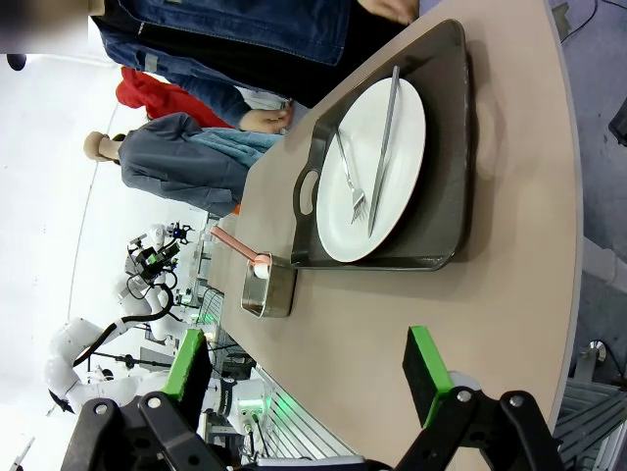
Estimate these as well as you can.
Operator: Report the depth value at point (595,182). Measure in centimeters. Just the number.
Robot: 92.6
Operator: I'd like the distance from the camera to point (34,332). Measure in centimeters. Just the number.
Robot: 364.4
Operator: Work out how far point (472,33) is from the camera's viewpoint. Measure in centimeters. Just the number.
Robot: 33.8
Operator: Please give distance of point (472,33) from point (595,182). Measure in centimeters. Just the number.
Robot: 96.6
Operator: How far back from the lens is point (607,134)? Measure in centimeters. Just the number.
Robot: 88.1
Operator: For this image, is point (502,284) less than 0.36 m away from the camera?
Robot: yes
